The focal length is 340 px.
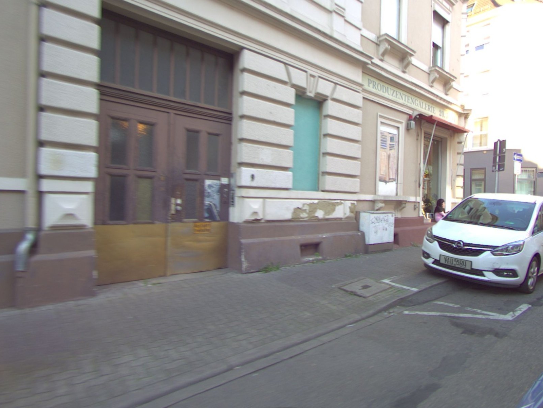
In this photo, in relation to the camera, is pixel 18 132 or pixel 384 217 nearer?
pixel 18 132

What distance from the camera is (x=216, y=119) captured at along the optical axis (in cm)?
608

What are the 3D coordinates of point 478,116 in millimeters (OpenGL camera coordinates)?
(15312, 6240, -24150)

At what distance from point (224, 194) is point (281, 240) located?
4.61ft

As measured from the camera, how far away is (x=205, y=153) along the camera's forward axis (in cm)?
601

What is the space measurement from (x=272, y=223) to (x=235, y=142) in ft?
5.33

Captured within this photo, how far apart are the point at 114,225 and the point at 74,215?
71 cm

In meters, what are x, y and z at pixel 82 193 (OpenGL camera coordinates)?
(-2.48, 0.13, -4.56)

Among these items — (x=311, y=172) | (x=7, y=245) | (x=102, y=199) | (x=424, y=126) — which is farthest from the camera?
(x=424, y=126)

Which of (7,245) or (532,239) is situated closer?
(7,245)

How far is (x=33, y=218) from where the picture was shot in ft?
14.1

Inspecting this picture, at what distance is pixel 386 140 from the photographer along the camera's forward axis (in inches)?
371

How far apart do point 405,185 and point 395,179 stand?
0.47 metres

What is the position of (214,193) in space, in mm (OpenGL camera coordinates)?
(-1029, 174, -6178)

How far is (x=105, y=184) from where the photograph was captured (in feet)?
16.6

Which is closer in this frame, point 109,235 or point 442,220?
point 109,235

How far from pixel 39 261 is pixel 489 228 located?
6799 mm

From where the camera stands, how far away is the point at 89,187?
461cm

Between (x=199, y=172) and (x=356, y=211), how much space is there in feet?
14.2

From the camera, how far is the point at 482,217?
6.20 m

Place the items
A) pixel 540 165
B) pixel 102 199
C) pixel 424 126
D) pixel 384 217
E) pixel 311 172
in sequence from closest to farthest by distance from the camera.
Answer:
pixel 102 199
pixel 311 172
pixel 384 217
pixel 424 126
pixel 540 165

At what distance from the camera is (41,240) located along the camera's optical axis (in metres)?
4.26

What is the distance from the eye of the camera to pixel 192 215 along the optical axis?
5.92 metres
